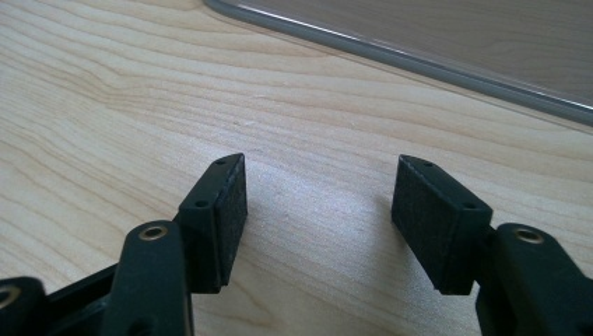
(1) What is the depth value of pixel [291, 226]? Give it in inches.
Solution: 4.1 inches
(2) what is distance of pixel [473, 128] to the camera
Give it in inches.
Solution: 5.0 inches
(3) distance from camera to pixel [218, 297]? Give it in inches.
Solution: 3.7 inches
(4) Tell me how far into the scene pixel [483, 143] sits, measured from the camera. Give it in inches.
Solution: 4.8 inches
